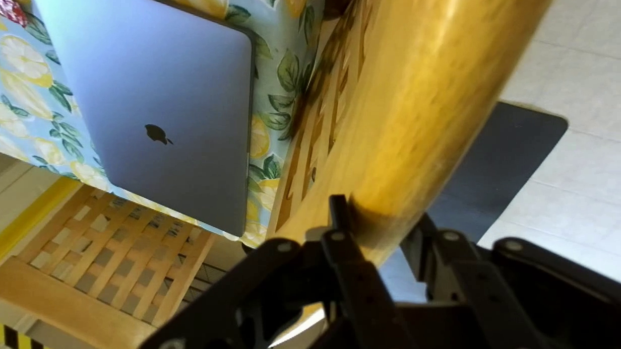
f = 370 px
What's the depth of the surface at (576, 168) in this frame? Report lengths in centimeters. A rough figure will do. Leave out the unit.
119
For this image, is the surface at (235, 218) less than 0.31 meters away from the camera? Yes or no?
no
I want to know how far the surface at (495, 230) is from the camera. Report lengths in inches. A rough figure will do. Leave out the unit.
59
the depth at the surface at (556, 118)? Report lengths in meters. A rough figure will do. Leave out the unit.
1.09
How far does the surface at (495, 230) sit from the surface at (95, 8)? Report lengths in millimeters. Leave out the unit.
1549
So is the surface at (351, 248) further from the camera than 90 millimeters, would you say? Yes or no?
yes
